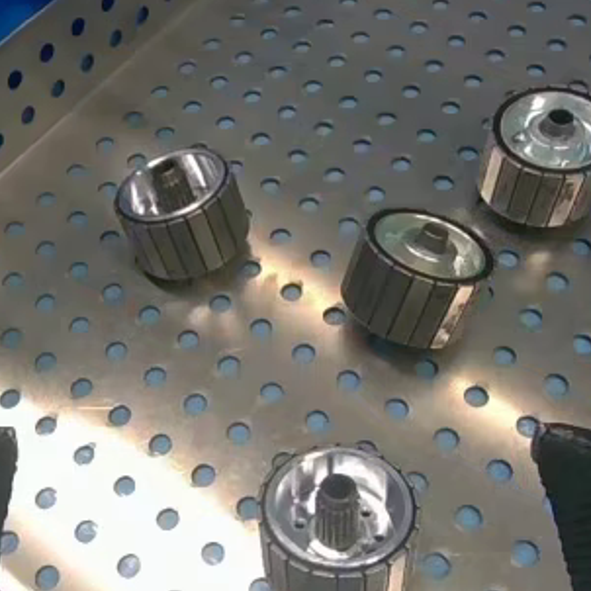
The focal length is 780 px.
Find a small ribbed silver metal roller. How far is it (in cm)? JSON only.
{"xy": [179, 206], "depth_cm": 23.3}
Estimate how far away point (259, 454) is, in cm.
21.7
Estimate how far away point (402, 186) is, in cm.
25.9
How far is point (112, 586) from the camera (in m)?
0.203
